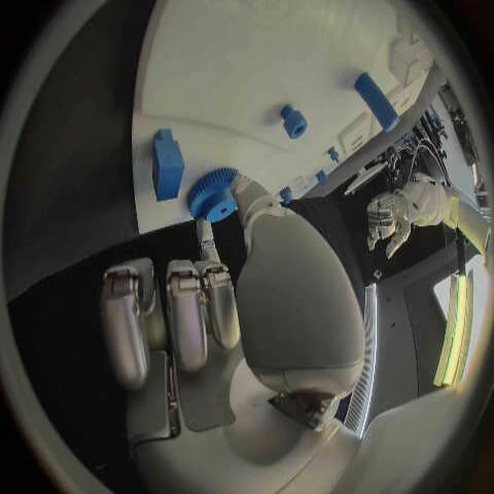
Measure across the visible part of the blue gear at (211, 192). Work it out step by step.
Actual size ~ 4.3 cm
Edge pixels: (211, 221), (212, 172)
Size in pixels = sqrt((212 - 211)**2 + (221 - 172)**2) = 49 px
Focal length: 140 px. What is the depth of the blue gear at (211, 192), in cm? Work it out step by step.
Distance = focal length * actual size / size in pixels = 140 * 4.3 / 49 = 12.3 cm
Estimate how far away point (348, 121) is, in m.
0.12
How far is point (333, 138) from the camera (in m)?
0.14
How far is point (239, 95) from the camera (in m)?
0.05
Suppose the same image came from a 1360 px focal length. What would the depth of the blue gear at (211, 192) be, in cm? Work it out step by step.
Distance = focal length * actual size / size in pixels = 1360 * 4.3 / 49 = 119.3 cm
